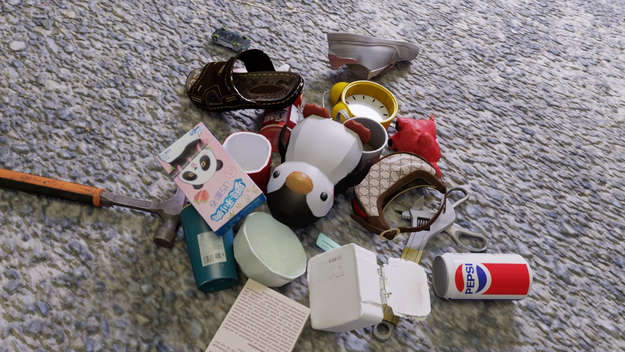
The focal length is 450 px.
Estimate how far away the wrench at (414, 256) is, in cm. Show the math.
Opposite edges: (447, 199), (372, 335)
Real size across the line of sight ≈ 24.6 cm
Apparent size = √((447 − 372)² + (335 − 199)²) = 155 px
Distance from the camera = focal length × real size ÷ apparent size = 450 × 24.6 ÷ 155 = 71.4 cm
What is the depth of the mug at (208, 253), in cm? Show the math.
Opposite edges: (190, 203), (211, 292)
Real size across the line of sight ≈ 13.5 cm
Apparent size = √((211 − 190)² + (292 − 203)²) = 91 px
Distance from the camera = focal length × real size ÷ apparent size = 450 × 13.5 ÷ 91 = 66.8 cm
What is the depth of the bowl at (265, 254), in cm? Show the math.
Opposite edges: (269, 214), (269, 287)
Real size across the line of sight ≈ 10.8 cm
Apparent size = 287 − 214 = 73 px
Distance from the camera = focal length × real size ÷ apparent size = 450 × 10.8 ÷ 73 = 66.6 cm
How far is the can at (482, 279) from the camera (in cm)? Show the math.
Opposite edges: (432, 275), (532, 277)
Real size across the line of sight ≈ 15.4 cm
Apparent size = √((532 − 432)² + (277 − 275)²) = 100 px
Distance from the camera = focal length × real size ÷ apparent size = 450 × 15.4 ÷ 100 = 69.3 cm
